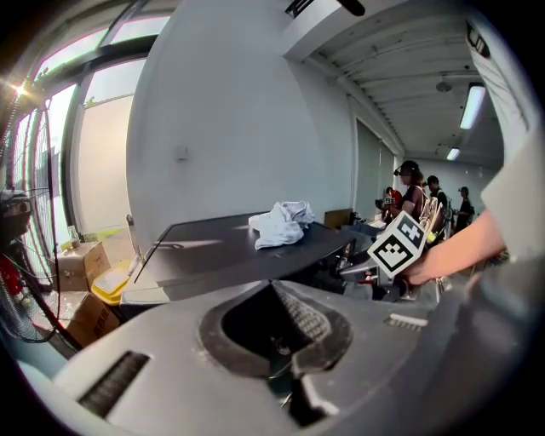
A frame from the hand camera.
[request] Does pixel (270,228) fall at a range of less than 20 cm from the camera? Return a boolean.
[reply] False
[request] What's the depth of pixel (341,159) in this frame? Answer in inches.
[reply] Around 54.0 in.
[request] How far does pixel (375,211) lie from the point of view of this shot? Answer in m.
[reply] The depth is 2.533 m.
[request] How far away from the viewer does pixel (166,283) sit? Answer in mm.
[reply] Estimated at 177 mm.
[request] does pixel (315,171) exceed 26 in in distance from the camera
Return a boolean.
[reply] True
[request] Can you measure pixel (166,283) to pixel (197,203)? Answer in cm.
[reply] They're about 68.6 cm apart.
